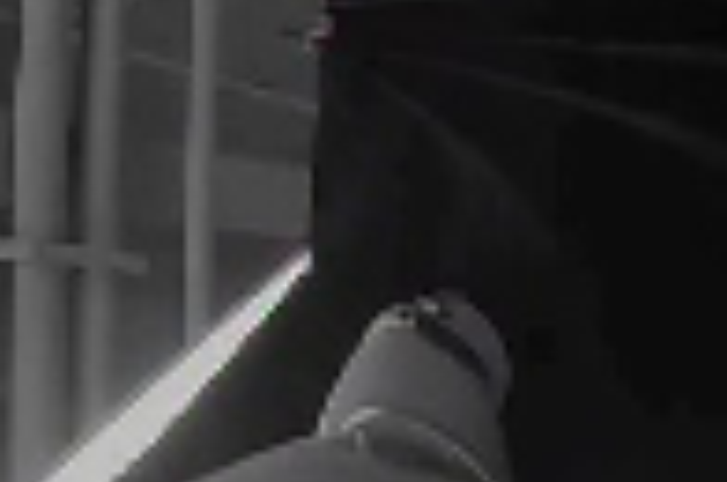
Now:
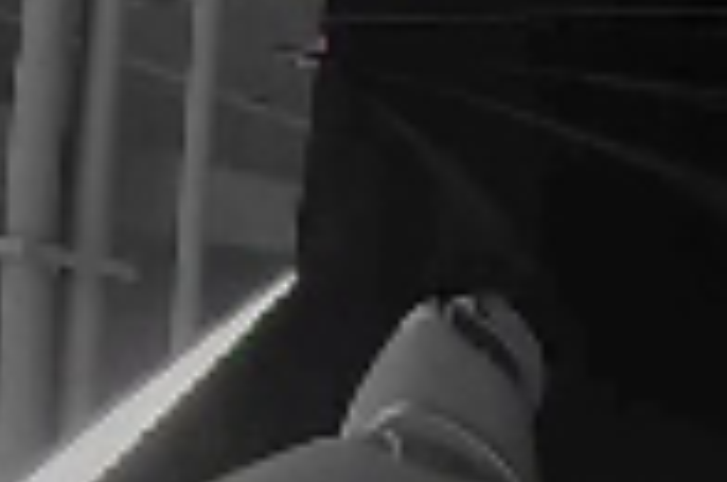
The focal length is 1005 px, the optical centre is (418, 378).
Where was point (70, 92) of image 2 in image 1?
[73, 89]
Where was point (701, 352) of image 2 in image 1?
[722, 313]
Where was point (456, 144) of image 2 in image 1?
[467, 118]
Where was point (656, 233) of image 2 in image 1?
[672, 197]
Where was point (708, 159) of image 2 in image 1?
[721, 120]
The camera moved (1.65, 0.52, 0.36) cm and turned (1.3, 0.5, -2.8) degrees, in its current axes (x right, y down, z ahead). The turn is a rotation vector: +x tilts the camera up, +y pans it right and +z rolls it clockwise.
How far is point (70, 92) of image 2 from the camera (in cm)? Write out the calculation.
Same point in image 1: (73, 89)
Lens distortion: too large to triangulate
Depth by eye: about 232.5 cm
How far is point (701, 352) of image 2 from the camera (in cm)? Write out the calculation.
Same point in image 1: (722, 313)
Lens distortion: too large to triangulate
Depth by eye: about 101.2 cm
